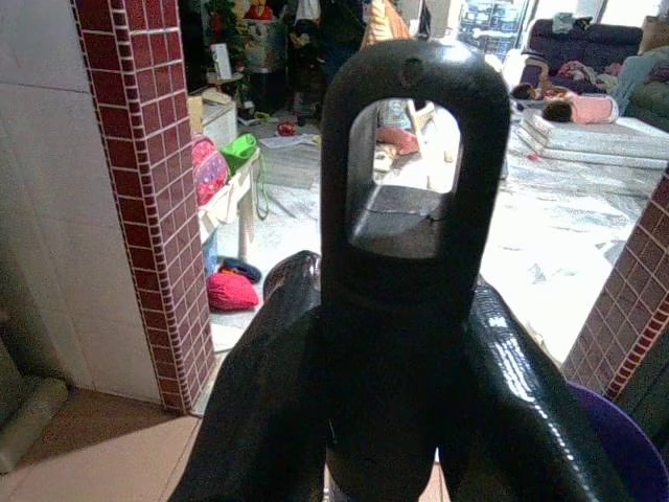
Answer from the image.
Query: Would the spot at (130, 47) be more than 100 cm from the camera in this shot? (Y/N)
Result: N.
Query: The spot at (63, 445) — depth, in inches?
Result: About 34.8 in.
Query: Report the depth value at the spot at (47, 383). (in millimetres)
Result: About 951 mm.
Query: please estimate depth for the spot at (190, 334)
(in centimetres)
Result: About 92.1 cm.
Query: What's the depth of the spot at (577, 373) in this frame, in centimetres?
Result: About 95.0 cm.
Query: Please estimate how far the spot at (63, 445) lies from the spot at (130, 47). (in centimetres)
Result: About 80.1 cm.
